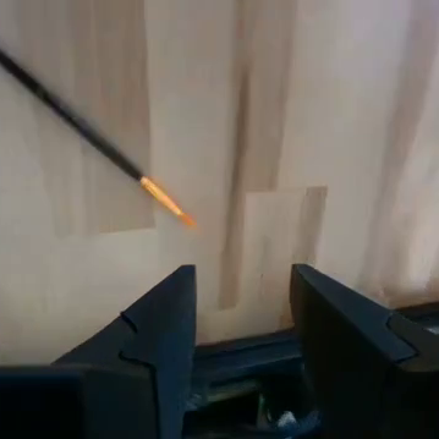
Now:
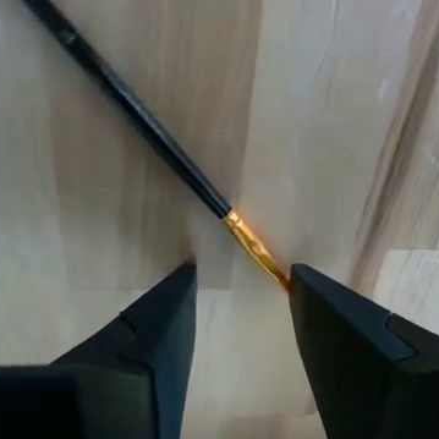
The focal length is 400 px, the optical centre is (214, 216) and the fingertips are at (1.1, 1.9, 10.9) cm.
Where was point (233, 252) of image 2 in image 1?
[154, 204]
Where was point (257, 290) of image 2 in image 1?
[171, 227]
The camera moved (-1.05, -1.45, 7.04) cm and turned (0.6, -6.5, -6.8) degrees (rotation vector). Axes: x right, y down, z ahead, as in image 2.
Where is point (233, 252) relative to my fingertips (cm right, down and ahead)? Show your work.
In image 1: (154, 204)
Lens distortion: small
With the camera's turn undone = (154, 204) rotated by (-0.6, 6.5, 6.8) degrees = (201, 204)
Disparity in y = 204 - 252 = -48 px
Pixels from centre = 204 - 216 = -12 px
Depth = (focal length · move down - pixels from centre · move ahead) / disparity = (400 · (-1.45) - (-12) · 7.04) / (-48) = (-580 - (-84.48)) / (-48) = -495.52 / (-48) = 10.3 cm
Right of the camera = (x - centre x) · depth / focal length = (233 - 214) · 10.3 / 400 = 0.5 cm
Down from the camera = (y - centre y) · depth / focal length = (252 - 216) · 10.3 / 400 = 0.9 cm
Offset = (right, down, depth) - fingertips = (0.5, 0.9, 10.3) - (1.1, 1.9, 10.9) = (-0.6, -1.0, -0.6) cm
Would the fingertips close on that exact spot? maybe
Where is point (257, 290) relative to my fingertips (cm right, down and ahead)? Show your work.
In image 1: (171, 227)
Lens distortion: small
With the camera's turn undone = (171, 227) rotated by (-0.6, 6.5, 6.8) degrees = (215, 229)
Disparity in y = 229 - 290 = -61 px
Pixels from centre = 229 - 216 = 13 px
Depth = (focal length · move down - pixels from centre · move ahead) / disparity = (400 · (-1.45) - 13 · 7.04) / (-61) = (-580 - 91.52) / (-61) = -671.52 / (-61) = 11.0 cm
Right of the camera = (x - centre x) · depth / focal length = (257 - 214) · 11.0 / 400 = 1.2 cm
Down from the camera = (y - centre y) · depth / focal length = (290 - 216) · 11.0 / 400 = 2.0 cm
Offset = (right, down, depth) - fingertips = (1.2, 2.0, 11.0) - (1.1, 1.9, 10.9) = (0.1, 0.1, 0.1) cm
Would the fingertips close on that exact spot? yes
